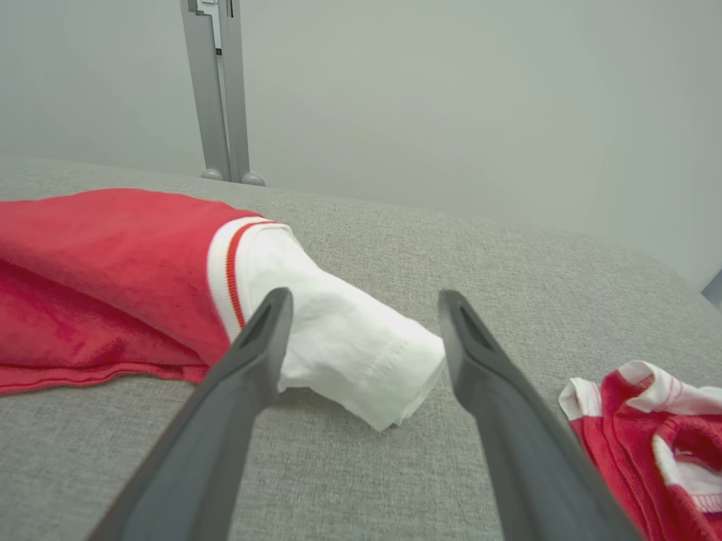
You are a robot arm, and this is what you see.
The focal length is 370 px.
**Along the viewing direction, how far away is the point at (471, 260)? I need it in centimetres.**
around 28.4 cm

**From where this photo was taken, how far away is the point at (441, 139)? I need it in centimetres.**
around 58.4 cm

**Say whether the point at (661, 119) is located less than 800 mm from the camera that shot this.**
yes

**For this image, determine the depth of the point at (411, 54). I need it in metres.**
around 0.513 m

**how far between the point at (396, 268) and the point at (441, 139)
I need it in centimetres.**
around 39.9 cm

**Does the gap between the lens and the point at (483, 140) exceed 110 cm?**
no

